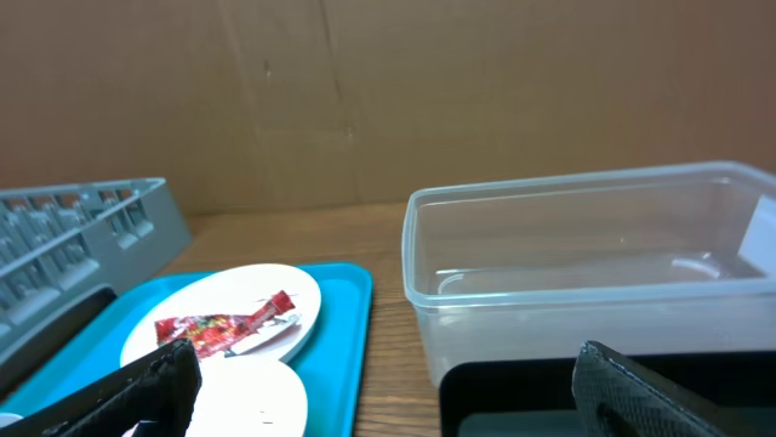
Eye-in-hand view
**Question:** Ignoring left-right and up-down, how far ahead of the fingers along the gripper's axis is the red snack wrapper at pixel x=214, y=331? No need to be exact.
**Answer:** Roughly 8 inches.

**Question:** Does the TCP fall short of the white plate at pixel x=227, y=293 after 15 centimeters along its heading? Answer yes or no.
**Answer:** Yes

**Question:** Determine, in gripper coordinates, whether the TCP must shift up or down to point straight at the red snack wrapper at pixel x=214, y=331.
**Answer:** Shift down.

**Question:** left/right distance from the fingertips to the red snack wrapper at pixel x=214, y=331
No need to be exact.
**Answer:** It comes to 6 inches to the left.

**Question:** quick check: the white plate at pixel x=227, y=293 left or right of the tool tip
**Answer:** From what I can see, left.

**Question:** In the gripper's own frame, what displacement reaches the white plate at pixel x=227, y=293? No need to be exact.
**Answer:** Shift 7 inches to the left, 7 inches down and 11 inches forward.

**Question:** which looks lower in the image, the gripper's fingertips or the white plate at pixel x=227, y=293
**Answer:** The gripper's fingertips are lower in the image.

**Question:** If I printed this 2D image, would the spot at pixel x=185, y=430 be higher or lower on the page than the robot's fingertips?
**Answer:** In the 2D image, the spot at pixel x=185, y=430 appears lower than the robot's fingertips.

